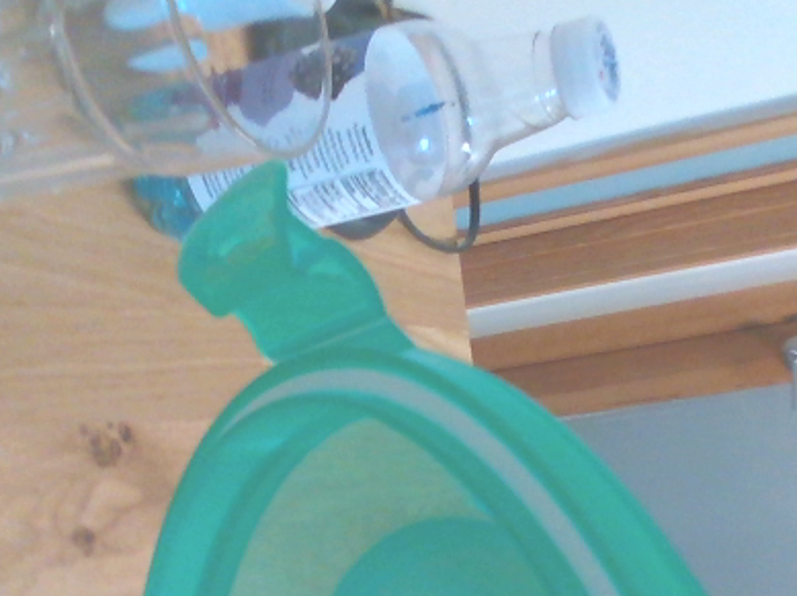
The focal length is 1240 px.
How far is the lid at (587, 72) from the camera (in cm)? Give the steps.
Physical size ~ 3.2 cm
Edge pixels: (576, 22), (597, 111)
Apparent size = sqrt((597 - 576)**2 + (111 - 22)**2) = 91 px
Distance = focal length * physical size / apparent size = 1240 * 3.2 / 91 = 43.6 cm
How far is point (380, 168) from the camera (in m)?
0.470
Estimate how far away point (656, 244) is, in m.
2.045
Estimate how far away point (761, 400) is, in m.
2.255
